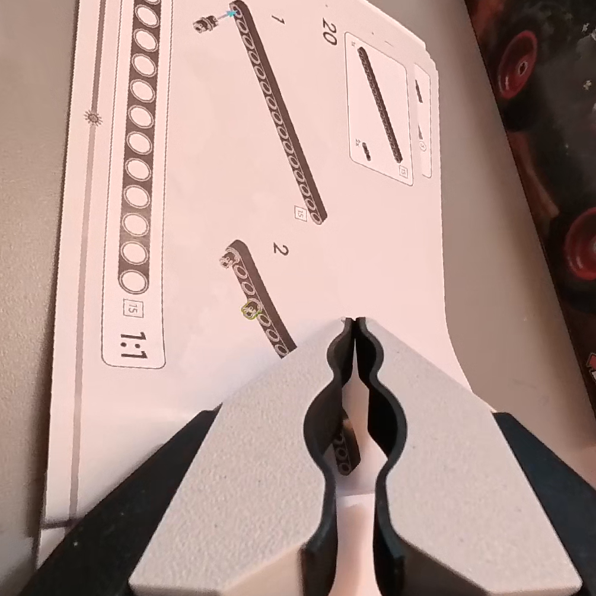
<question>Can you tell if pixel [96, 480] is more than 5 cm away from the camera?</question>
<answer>yes</answer>
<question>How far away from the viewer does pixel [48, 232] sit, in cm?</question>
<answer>roughly 12.4 cm</answer>
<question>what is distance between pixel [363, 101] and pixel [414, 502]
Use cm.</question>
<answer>roughly 16.8 cm</answer>
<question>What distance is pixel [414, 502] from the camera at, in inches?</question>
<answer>roughly 2.8 in</answer>
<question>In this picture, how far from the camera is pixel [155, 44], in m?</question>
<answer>roughly 0.155 m</answer>
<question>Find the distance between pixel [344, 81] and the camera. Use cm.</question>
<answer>roughly 19.5 cm</answer>
